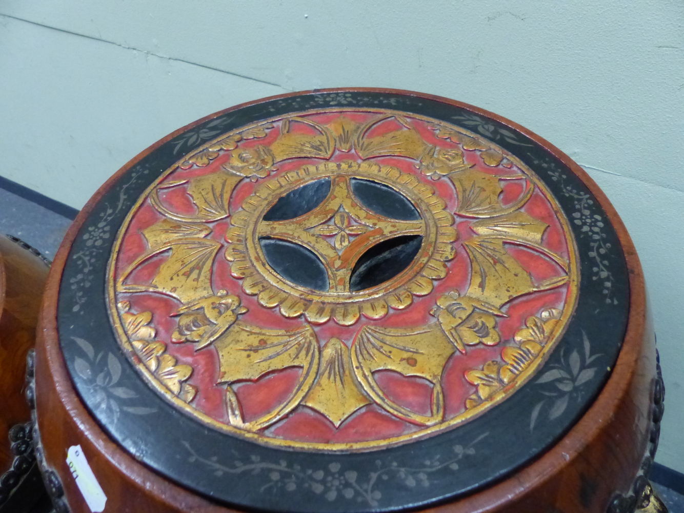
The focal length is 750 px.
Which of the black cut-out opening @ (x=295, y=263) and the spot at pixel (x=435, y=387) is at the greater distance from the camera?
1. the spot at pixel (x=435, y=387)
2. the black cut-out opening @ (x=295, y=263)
2
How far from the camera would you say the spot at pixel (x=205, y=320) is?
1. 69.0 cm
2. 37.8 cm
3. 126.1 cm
2
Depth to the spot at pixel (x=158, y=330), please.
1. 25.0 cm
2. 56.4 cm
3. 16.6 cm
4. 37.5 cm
4
